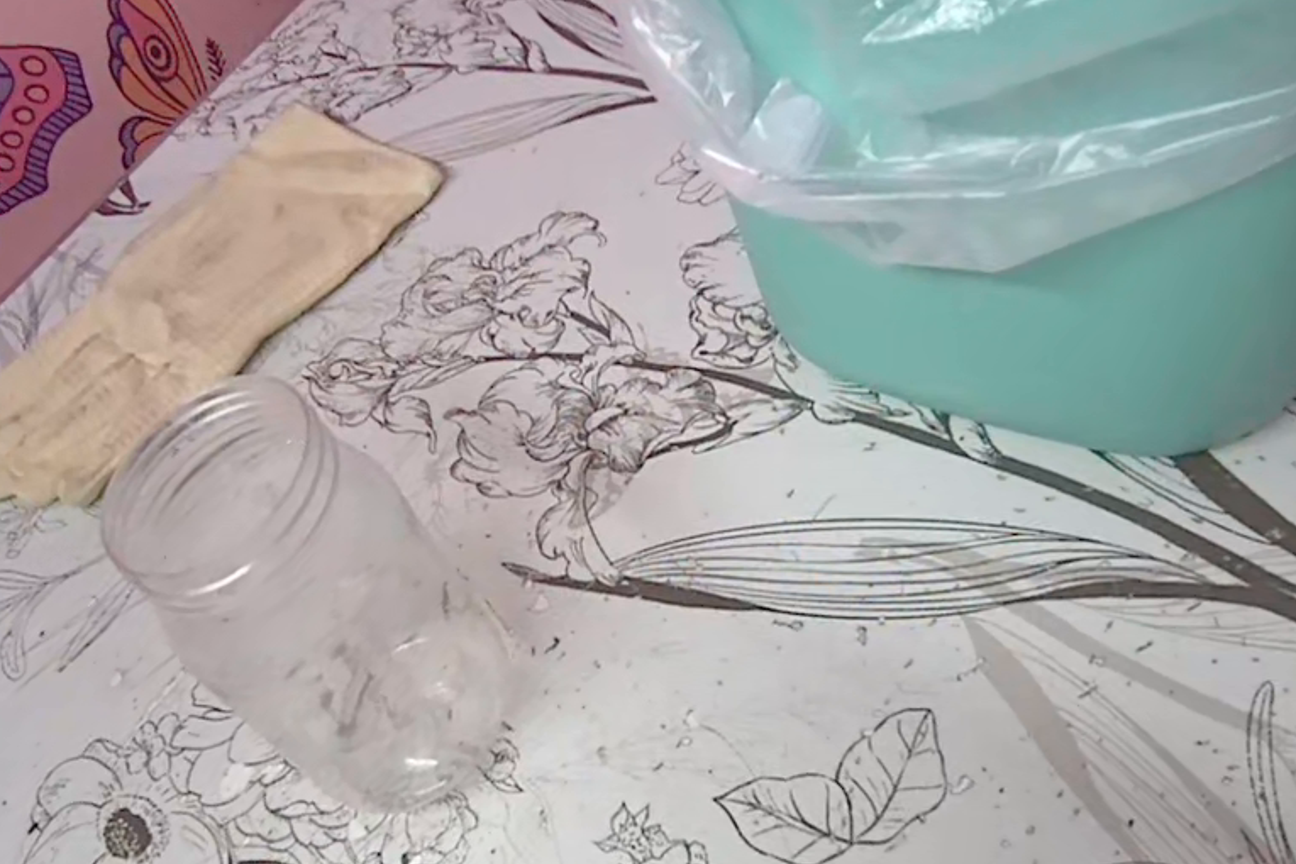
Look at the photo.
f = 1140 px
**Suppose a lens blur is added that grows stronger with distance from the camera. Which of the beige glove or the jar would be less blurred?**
the jar

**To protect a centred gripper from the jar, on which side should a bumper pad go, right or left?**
left

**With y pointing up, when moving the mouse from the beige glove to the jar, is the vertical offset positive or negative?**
negative

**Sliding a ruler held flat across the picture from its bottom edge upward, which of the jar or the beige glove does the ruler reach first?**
the jar

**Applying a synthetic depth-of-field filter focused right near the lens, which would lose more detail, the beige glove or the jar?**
the beige glove

